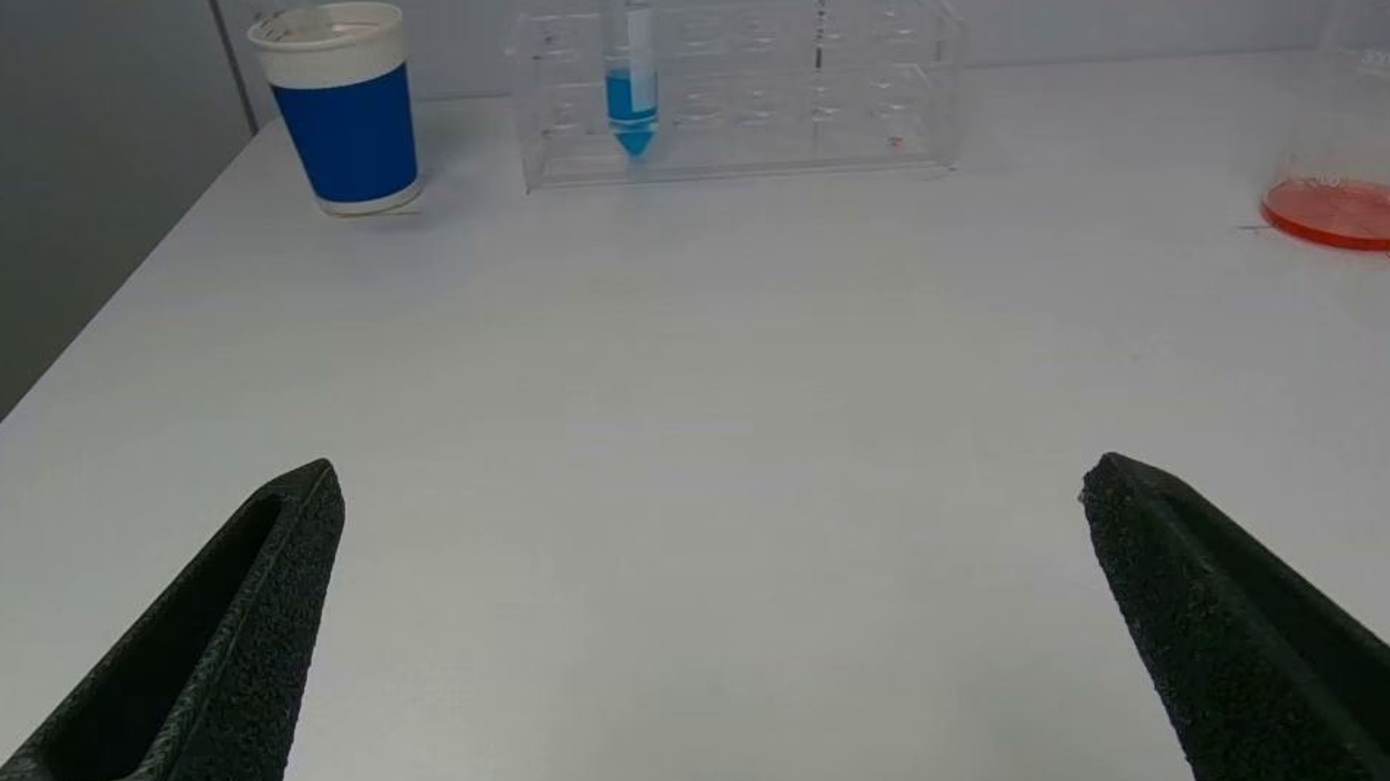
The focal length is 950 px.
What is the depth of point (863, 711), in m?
0.249
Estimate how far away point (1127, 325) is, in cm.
37.9
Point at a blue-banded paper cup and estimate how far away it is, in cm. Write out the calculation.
Location: (331, 47)
Edge pixels: (282, 115), (410, 102)
Size in the image = sqrt((410 - 282)^2 + (115 - 102)^2) = 129 px
Real size: about 6.6 cm
Depth = focal length * real size / size in the image = 950 * 6.6 / 129 = 48.6 cm
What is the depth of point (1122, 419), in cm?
33.3
